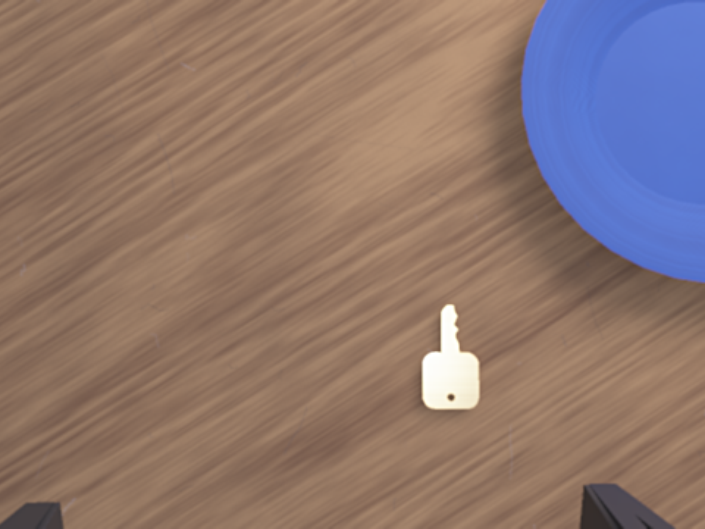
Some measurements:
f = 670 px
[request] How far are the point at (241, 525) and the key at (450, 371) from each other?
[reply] Approx. 12 centimeters
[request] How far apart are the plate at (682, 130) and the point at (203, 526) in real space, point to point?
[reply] Approx. 29 centimeters
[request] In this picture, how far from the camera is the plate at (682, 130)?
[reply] Approx. 32 centimeters
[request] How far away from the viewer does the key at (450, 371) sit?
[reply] Approx. 31 centimeters
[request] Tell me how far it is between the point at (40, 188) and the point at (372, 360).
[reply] Approx. 18 centimeters
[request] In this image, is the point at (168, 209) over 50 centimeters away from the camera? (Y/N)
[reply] N
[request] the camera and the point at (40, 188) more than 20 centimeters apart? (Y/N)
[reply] Y
